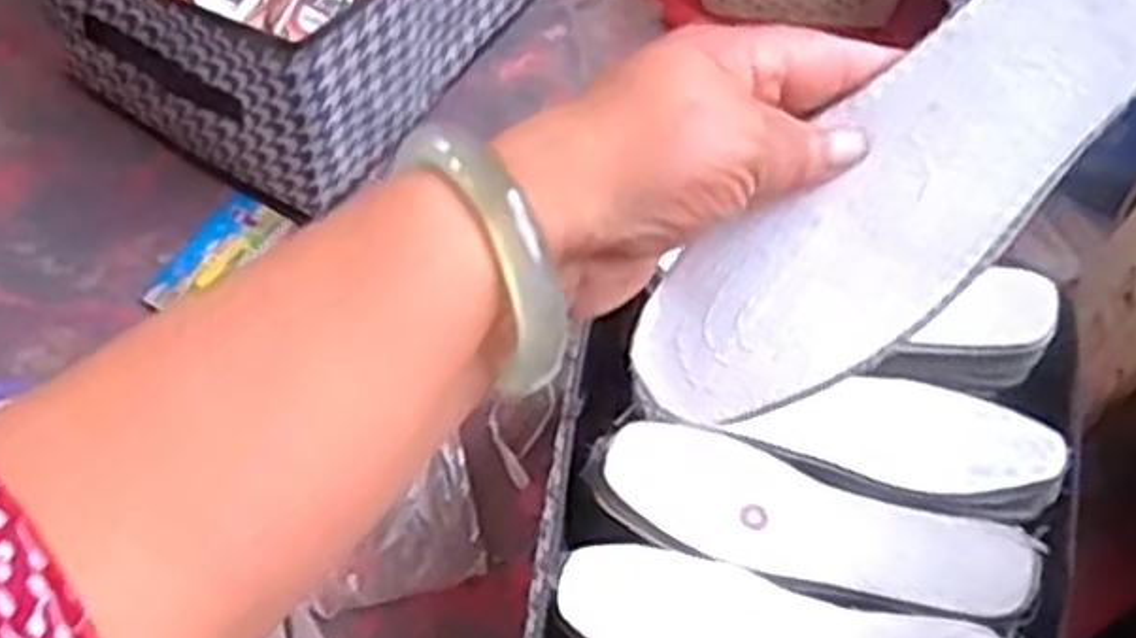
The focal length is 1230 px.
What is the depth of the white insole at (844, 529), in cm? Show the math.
Edges: (599, 458), (1035, 597)
True size ≈ 24.7 cm
Size in the image = √((1035 − 599)² + (597 − 458)²) = 458 px
Distance = focal length × true size / size in the image = 1230 × 24.7 / 458 = 66.3 cm
